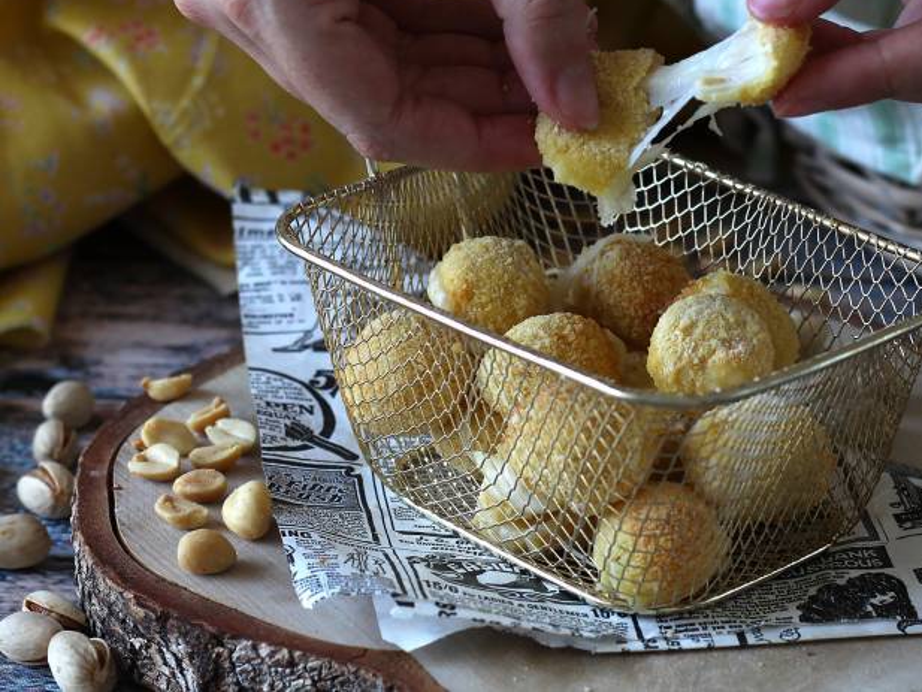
(1) I need the width of the metal mesh basket @ (607, 437). Report lengths in inches.
Solution: The span of the metal mesh basket @ (607, 437) from edge to edge is 5.5 in.
(2) Compute the depth of the metal mesh basket @ (607, 437) in camera coordinates. Report lengths in inches.
Solution: The metal mesh basket @ (607, 437) is at a depth of 18.5 in.
